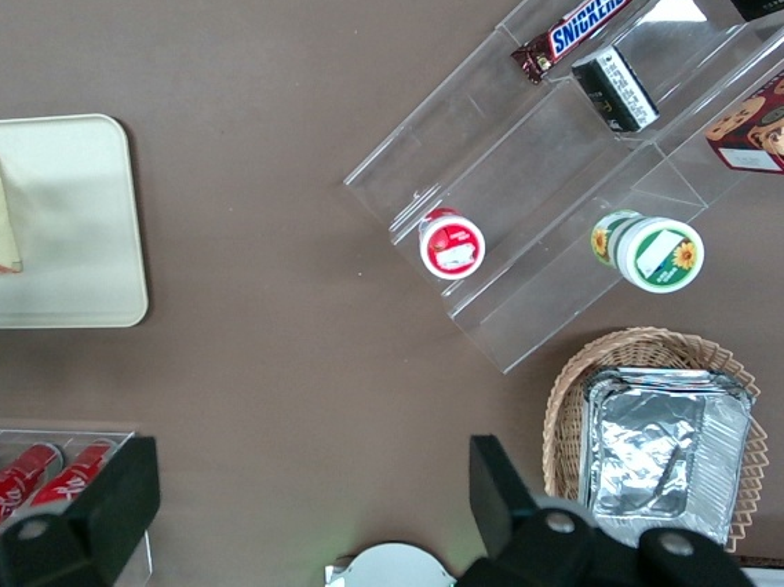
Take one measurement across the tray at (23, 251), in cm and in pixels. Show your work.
Physical size ≈ 24.4 cm
Opposite edges: (21, 120), (25, 326)
Size in the image = sqrt((25 - 21)^2 + (326 - 120)^2) = 206 px
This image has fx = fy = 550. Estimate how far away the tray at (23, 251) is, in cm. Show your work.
Distance = focal length * physical size / size in the image = 550 * 24.4 / 206 = 65.1 cm
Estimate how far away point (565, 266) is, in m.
0.597
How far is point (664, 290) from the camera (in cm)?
37.6
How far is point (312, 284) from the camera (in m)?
0.623
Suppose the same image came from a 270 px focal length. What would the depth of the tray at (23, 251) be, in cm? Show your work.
Distance = focal length * physical size / size in the image = 270 * 24.4 / 206 = 32.0 cm
